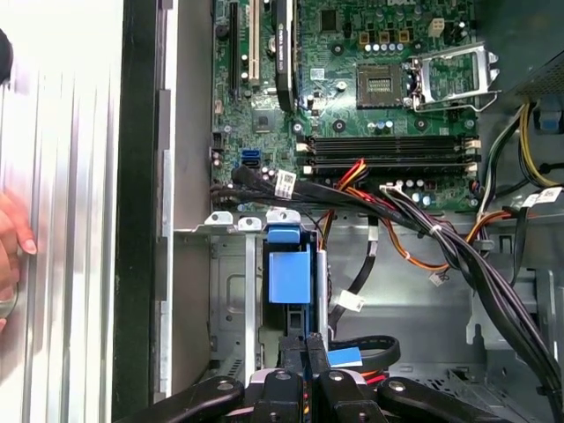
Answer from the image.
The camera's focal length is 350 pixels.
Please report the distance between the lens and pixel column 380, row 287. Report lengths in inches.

12.9

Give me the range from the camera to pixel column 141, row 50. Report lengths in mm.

176

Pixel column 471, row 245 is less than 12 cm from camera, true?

No

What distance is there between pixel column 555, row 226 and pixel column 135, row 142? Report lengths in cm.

25.0

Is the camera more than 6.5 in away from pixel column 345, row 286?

Yes

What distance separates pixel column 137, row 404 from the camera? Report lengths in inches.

6.4

